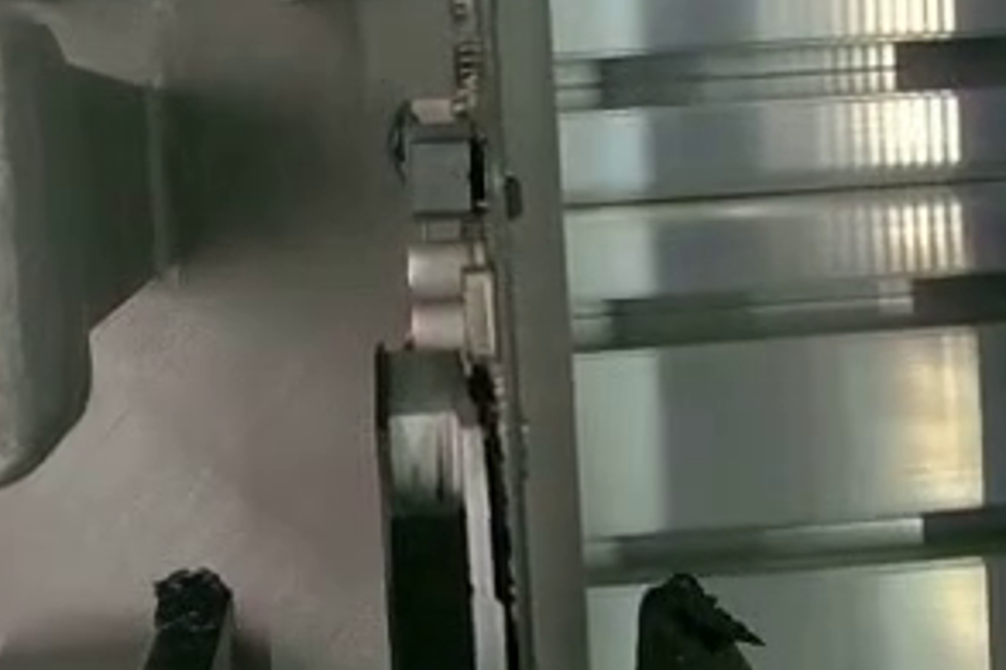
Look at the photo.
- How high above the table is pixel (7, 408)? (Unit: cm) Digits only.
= 14.1
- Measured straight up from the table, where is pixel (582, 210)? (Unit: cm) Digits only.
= 0.0
